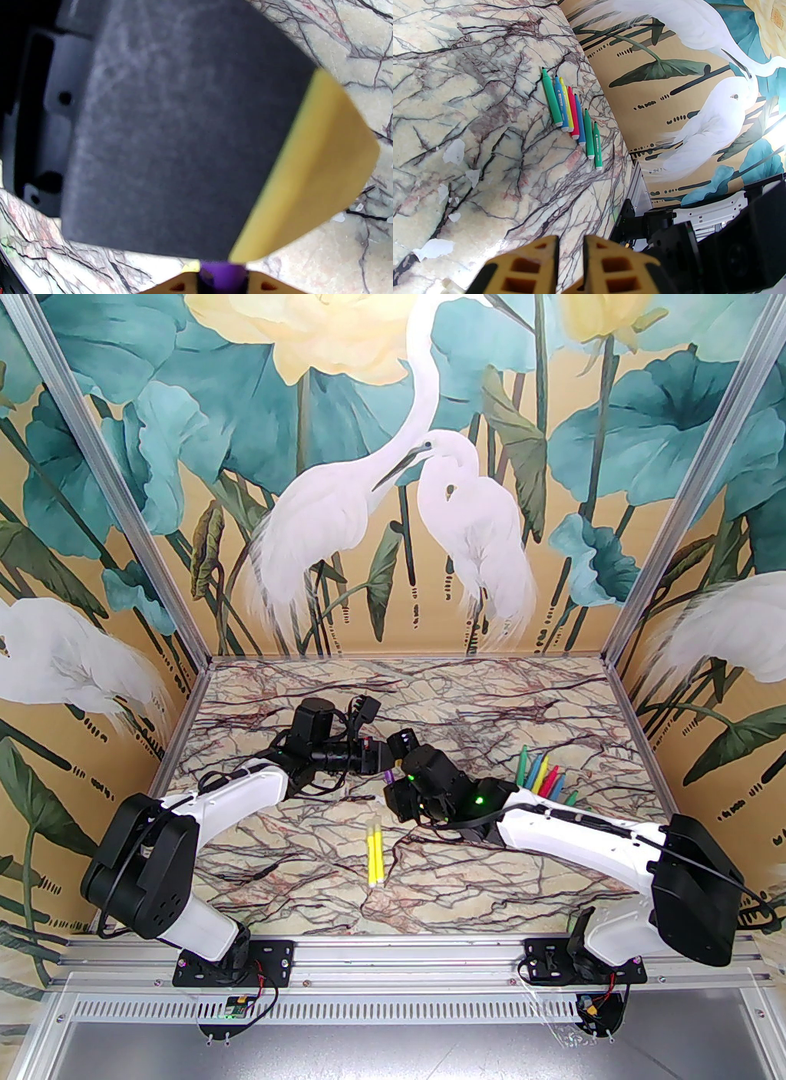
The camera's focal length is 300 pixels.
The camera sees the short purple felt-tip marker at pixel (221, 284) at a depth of 8cm.
